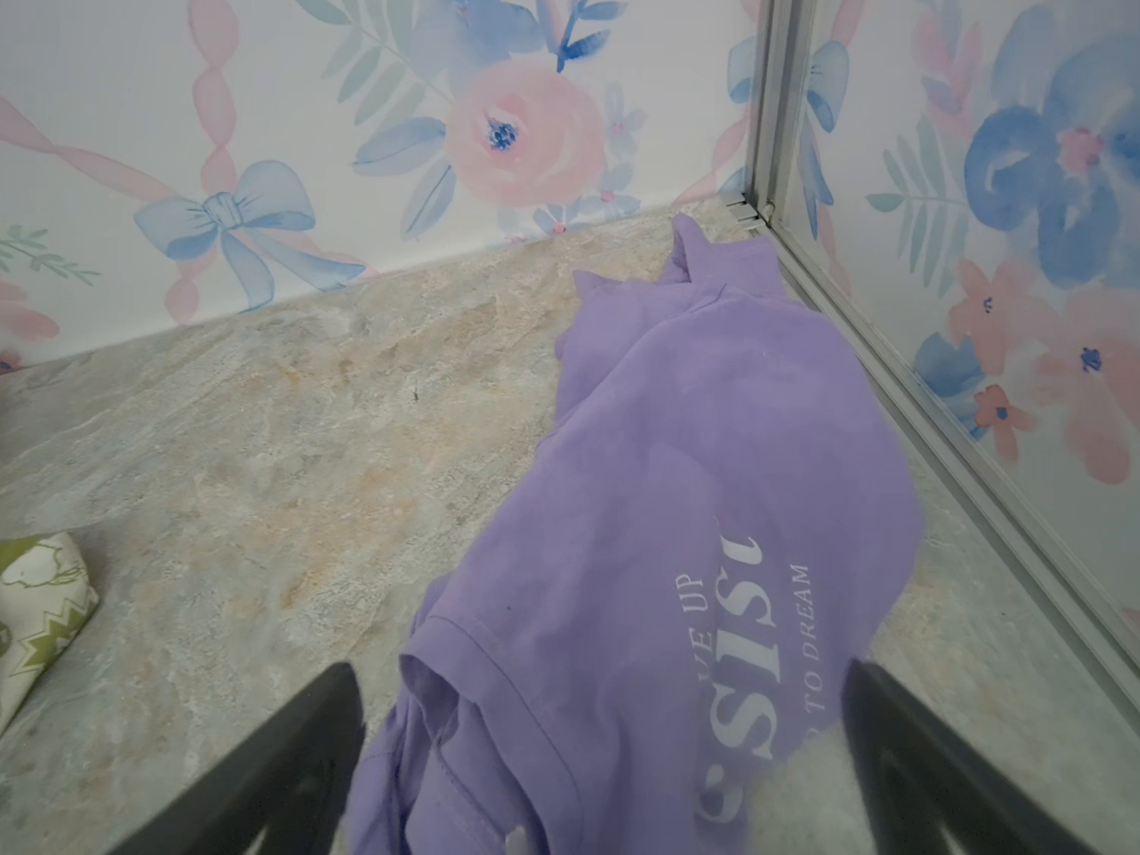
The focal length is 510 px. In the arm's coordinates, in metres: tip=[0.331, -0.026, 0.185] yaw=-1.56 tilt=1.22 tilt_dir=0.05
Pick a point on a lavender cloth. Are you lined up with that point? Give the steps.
Lavender cloth: pixel (639, 635)
Where the gripper would land if it went straight down: (635, 786)
Offset right in the image ≈ 0.004 m
Offset up in the image ≈ 0.048 m
Image right, in the arm's axes = (cos(yaw), sin(yaw)) = (cos(-1.56), sin(-1.56)) = (0.011, -1.000)
Image up, in the arm's axes = (-sin(yaw), cos(yaw)) = (1.000, 0.011)
Move = offset right * image right + offset up * image up = 0.004 * (0.011, -1.000) + 0.048 * (1.000, 0.011) = (0.048, -0.003) m
Target = tip + move = (0.331, -0.026) + (0.048, -0.003) = (0.379, -0.029) m
Length of the move = sqrt(0.048^2 + (-0.003)^2) = 0.048 m
Lined up (within 0.02 m)? 0.048 >= 0.02, so no
